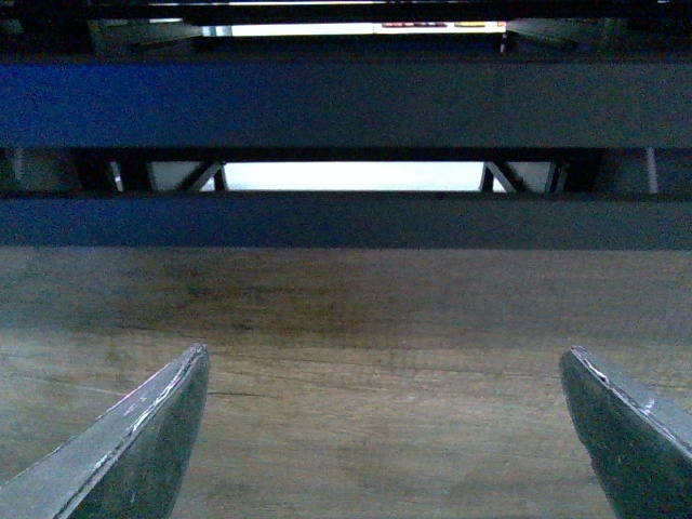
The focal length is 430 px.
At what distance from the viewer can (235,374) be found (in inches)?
11.94

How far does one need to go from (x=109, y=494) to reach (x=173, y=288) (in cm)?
21.9

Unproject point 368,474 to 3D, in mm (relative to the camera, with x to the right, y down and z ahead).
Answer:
(18, 173, 353)

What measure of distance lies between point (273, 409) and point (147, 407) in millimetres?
259

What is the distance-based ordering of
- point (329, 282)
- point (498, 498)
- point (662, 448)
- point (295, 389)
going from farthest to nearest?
point (498, 498) > point (295, 389) > point (329, 282) > point (662, 448)

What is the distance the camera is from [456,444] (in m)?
0.330

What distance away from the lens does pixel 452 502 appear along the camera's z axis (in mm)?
366

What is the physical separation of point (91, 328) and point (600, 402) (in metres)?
0.304

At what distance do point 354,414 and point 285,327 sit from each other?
92 millimetres

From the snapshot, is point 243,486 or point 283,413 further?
point 243,486

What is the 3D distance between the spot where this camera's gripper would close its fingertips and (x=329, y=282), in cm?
16.5

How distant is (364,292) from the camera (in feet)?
0.874

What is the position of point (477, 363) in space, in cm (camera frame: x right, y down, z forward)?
(8.8, 6.7, 28.8)

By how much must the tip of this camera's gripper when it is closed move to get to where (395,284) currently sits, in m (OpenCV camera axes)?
(0.022, -0.010, 0.162)

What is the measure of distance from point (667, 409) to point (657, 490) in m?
0.014

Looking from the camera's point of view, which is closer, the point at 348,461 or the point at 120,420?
the point at 120,420

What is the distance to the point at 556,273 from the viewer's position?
25.3 centimetres

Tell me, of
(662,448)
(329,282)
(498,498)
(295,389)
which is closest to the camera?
(662,448)

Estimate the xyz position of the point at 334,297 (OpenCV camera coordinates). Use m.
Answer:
(-0.007, 0.021, 0.269)

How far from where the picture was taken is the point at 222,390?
0.312 meters

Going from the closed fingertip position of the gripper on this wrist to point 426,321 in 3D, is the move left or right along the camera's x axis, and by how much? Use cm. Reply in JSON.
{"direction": "right", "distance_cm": 4.3}

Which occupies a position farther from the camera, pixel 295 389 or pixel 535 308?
pixel 295 389

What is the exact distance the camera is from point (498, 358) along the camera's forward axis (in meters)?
0.286

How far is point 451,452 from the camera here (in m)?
0.335

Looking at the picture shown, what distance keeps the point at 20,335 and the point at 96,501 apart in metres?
0.302

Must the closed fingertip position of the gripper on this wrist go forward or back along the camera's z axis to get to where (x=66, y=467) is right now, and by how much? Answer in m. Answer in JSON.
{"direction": "back", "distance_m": 0.037}

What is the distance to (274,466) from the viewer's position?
354mm
